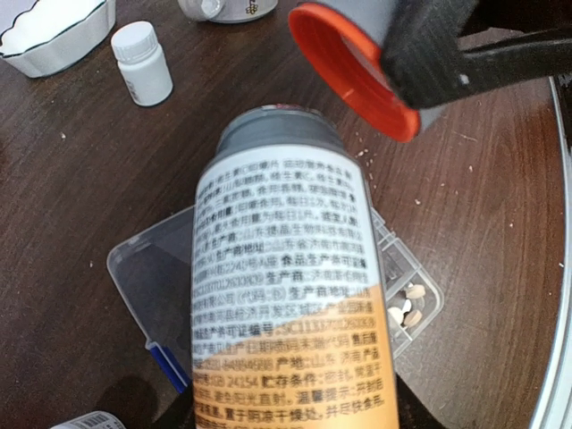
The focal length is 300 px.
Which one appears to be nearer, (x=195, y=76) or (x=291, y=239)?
(x=291, y=239)

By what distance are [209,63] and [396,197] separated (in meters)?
0.18

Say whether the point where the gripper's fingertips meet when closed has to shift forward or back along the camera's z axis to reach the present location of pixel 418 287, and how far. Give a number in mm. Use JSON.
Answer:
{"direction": "forward", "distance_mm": 62}

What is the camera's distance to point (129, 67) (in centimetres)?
15.8

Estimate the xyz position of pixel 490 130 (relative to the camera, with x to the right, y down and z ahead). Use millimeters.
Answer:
(177, -84, 223)

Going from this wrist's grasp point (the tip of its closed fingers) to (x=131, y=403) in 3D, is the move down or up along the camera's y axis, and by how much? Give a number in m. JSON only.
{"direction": "down", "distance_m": 0.046}

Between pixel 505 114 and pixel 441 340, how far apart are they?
23.1 cm

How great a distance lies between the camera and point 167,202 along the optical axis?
17.1cm

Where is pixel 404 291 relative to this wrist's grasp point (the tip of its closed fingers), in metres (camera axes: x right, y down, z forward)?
(0.060, -0.015, 0.064)

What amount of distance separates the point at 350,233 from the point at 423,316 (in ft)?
0.37

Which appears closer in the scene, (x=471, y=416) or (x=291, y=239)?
(x=291, y=239)

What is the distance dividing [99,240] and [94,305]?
1.55 inches

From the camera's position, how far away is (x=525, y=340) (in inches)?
6.28

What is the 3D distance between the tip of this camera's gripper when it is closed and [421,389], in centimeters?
9.9

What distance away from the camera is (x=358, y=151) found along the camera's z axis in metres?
0.20

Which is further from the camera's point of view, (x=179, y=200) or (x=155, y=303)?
(x=179, y=200)

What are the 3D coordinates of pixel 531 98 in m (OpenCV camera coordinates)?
(0.280, -0.148, 0.258)

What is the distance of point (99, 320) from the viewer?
0.466 ft

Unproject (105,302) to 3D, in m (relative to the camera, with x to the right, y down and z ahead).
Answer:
(-0.108, 0.045, 0.146)

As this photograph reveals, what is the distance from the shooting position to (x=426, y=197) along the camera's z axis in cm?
19.0

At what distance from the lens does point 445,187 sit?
19.5 centimetres

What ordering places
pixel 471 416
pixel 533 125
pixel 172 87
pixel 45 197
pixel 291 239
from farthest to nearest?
pixel 533 125 > pixel 172 87 > pixel 45 197 > pixel 471 416 > pixel 291 239

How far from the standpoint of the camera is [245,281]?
57 millimetres

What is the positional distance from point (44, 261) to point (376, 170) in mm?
230

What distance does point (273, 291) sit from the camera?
0.180 feet

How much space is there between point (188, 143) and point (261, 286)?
16.0 centimetres

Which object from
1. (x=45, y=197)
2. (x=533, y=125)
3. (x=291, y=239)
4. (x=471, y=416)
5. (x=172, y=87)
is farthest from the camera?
(x=533, y=125)
